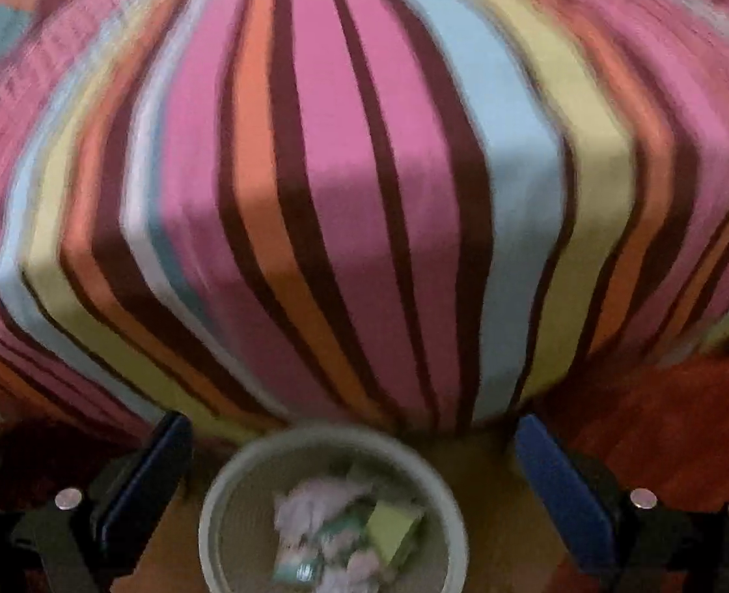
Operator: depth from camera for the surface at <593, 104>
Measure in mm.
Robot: 133
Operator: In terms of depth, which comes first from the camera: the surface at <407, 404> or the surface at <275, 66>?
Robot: surface at <275, 66>
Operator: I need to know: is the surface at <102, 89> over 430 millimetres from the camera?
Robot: no
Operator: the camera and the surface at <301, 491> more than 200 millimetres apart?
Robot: yes
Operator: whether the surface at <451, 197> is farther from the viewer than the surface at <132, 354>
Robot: no
